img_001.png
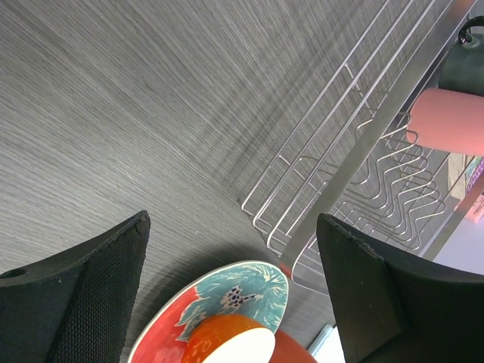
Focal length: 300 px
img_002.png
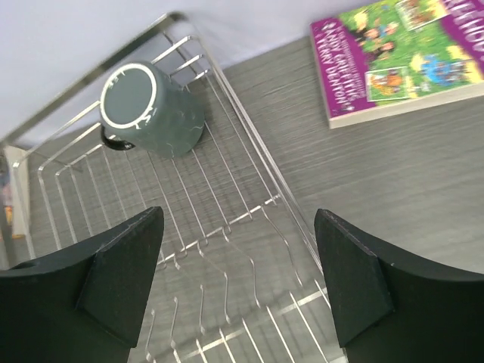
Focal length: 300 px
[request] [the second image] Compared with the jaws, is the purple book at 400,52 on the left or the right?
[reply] right
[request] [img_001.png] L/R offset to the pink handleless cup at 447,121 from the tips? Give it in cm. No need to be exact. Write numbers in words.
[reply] right by twenty-five centimetres
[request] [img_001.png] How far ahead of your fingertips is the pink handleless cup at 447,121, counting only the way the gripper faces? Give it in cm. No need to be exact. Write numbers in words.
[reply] twenty centimetres
